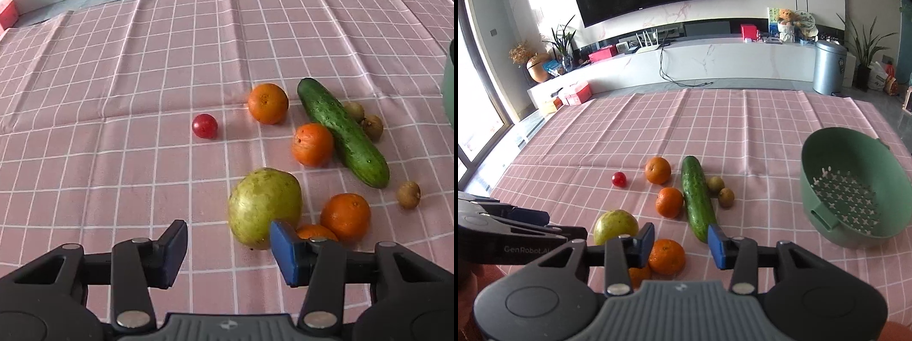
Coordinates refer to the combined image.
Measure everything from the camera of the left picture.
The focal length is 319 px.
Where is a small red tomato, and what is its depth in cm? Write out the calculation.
Location: (204, 125)
Endpoints: (191, 126), (218, 126)
Size in pixels = 218 − 191 = 27 px
Actual size ≈ 2.9 cm
Distance from the camera = focal length × actual size ÷ size in pixels = 319 × 2.9 ÷ 27 = 34.3 cm
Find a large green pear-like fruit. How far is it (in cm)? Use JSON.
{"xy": [264, 207], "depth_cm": 24.2}
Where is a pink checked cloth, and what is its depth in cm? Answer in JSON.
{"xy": [98, 121], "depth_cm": 38.4}
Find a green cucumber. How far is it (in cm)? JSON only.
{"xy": [341, 131], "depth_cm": 30.7}
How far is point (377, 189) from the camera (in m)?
0.303
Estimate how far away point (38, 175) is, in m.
0.344
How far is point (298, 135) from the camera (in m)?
0.311
